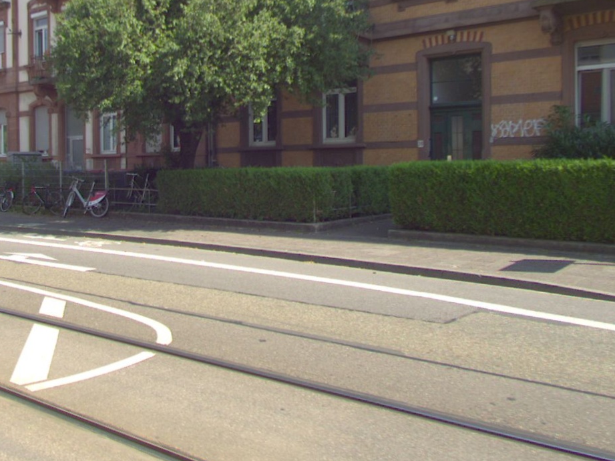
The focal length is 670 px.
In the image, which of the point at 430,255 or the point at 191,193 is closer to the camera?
the point at 430,255

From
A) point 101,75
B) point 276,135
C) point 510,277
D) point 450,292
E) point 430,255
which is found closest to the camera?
point 450,292

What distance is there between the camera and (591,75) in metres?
15.8

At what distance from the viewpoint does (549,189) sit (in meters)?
10.8

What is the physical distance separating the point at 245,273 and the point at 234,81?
196 inches

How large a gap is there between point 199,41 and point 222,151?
763 cm

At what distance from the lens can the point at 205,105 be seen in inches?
536

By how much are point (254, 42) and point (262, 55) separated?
1.04 ft

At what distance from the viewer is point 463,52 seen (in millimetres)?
16766

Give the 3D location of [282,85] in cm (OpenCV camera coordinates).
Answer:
(-58, -321, 1530)

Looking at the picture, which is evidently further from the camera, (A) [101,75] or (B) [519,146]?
(B) [519,146]

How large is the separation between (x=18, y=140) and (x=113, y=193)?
11311 mm

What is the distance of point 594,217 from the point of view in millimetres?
10543

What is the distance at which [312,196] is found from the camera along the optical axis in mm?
13227

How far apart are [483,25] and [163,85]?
25.5 ft

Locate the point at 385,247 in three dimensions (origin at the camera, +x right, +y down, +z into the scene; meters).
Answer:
(1.26, 0.26, 11.89)

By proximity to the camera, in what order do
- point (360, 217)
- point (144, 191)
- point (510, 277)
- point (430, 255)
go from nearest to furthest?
1. point (510, 277)
2. point (430, 255)
3. point (360, 217)
4. point (144, 191)

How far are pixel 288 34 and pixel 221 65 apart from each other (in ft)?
4.95

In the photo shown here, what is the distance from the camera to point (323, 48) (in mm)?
13549

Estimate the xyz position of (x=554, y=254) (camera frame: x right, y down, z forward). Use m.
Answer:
(3.49, 0.30, 10.77)

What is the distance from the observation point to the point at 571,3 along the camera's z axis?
14616 millimetres

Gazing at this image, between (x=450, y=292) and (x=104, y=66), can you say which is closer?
(x=450, y=292)

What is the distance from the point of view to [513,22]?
52.9 ft
